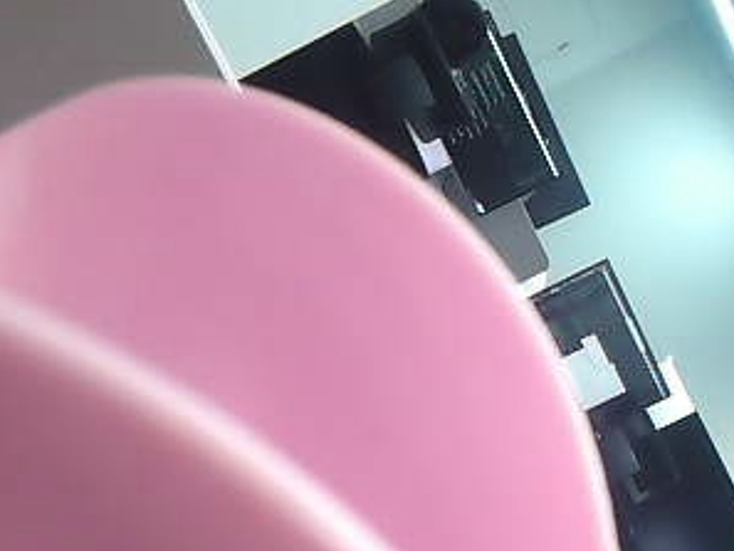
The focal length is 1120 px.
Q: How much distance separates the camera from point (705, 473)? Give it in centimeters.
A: 343.5 cm
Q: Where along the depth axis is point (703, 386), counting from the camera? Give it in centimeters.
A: 509.5 cm
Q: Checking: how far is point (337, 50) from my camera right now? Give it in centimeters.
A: 267.8 cm
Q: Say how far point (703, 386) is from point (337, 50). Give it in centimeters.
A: 308.7 cm
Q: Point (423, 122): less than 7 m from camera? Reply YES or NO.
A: YES
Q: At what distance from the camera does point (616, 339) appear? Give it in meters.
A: 3.567 m
